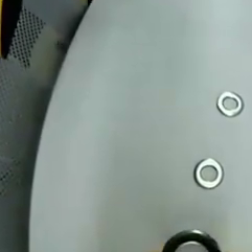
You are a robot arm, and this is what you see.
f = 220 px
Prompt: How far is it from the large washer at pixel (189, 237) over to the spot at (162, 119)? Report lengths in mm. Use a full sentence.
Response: distance from the large washer at pixel (189, 237) to the spot at (162, 119) is roughly 82 mm

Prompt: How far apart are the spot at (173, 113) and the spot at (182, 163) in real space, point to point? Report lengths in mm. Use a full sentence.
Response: As the crow flies, the spot at (173, 113) to the spot at (182, 163) is 37 mm.

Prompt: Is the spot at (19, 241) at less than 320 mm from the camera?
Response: Yes.

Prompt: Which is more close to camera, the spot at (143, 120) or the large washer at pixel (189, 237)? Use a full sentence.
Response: Of the spot at (143, 120) and the large washer at pixel (189, 237), the camera is closer to the large washer at pixel (189, 237).

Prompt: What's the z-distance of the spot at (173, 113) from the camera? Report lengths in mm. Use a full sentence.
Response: The spot at (173, 113) lies at roughly 155 mm from the camera.

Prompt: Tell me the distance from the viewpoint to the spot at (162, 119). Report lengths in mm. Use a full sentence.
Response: The depth of the spot at (162, 119) is 156 mm.

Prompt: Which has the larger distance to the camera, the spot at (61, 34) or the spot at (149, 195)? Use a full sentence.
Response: Comparing the spot at (61, 34) with the spot at (149, 195), the object at greater depth is the spot at (61, 34).

